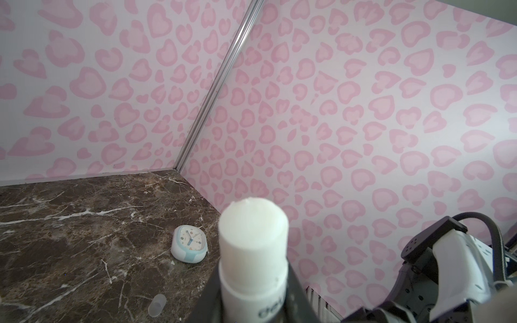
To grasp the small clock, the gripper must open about 9.2 cm.
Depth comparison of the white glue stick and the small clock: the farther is the small clock.
